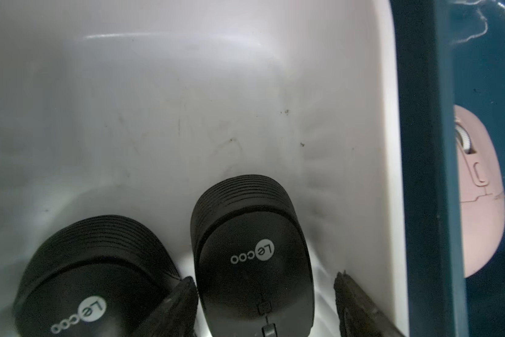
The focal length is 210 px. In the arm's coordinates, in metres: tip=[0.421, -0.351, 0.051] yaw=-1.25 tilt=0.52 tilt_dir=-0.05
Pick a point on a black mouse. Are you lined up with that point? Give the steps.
Black mouse: pixel (252, 258)
Spot straight below the gripper: (266, 290)
Error right in the image ≈ -0.008 m
Error up in the image ≈ 0.015 m
Image right, in the arm's axes = (cos(yaw), sin(yaw)) = (cos(-1.25), sin(-1.25)) = (0.315, -0.949)
Image up, in the arm's axes = (-sin(yaw), cos(yaw)) = (0.949, 0.315)
Move = error right × image right + error up × image up = -0.008 × (0.315, -0.949) + 0.015 × (0.949, 0.315) = (0.012, 0.012) m
Goal = tip + move = (0.421, -0.351) + (0.012, 0.012) = (0.433, -0.339) m
Length of the move = √(0.012² + 0.012²) = 0.017 m
Lined up (within 0.02 m)? 0.017 < 0.02, so yes
